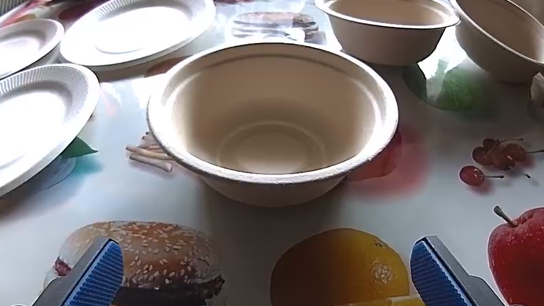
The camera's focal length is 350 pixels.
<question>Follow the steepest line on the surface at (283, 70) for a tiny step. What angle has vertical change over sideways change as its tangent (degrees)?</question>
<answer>53</answer>
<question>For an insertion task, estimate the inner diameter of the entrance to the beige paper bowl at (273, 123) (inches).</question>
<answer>4.8</answer>
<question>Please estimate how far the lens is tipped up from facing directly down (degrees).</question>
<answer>46</answer>
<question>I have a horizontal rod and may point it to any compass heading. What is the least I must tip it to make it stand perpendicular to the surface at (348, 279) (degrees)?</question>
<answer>89</answer>
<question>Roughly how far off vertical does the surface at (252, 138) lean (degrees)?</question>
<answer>82</answer>
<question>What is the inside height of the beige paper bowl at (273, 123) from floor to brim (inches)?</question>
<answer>1.8</answer>
